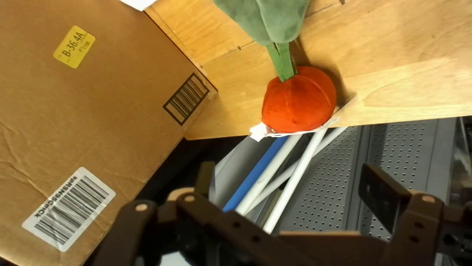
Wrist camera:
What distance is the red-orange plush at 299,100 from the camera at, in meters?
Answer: 0.281m.
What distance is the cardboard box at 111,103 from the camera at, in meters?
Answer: 0.333m.
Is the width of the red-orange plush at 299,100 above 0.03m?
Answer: Yes.
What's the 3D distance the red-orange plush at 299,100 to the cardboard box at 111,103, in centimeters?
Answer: 22.6cm.
